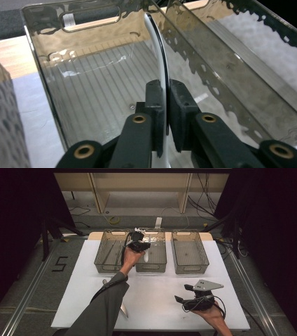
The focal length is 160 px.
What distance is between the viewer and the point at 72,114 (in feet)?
0.64

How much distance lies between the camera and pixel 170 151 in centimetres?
19.2

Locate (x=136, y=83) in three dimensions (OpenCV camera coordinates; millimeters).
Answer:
(-17, -1, 234)

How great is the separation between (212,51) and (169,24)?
70 mm

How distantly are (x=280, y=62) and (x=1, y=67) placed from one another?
41.9cm

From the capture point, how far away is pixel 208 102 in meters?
0.19

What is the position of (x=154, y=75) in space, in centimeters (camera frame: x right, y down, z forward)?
(1.0, -1.3, 24.7)

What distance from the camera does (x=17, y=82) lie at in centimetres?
20.4

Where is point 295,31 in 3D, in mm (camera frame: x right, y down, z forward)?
(235, -84, 255)

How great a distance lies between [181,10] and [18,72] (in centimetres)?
24.6

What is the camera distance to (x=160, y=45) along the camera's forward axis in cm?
9.5

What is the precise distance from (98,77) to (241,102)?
0.18 m

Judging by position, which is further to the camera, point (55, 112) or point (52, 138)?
point (52, 138)

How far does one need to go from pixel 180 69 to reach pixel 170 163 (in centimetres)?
11.7

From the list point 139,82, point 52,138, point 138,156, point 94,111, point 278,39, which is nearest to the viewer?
point 138,156

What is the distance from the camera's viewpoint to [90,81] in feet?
0.73

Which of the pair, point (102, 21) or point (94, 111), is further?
point (102, 21)

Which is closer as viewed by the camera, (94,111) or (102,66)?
(94,111)

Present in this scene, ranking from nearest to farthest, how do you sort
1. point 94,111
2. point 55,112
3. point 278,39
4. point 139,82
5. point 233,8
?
point 55,112
point 94,111
point 139,82
point 278,39
point 233,8

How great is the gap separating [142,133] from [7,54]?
0.28m

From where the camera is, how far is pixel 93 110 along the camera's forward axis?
202mm

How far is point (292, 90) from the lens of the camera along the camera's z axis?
28.1 centimetres

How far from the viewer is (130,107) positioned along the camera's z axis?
0.21m
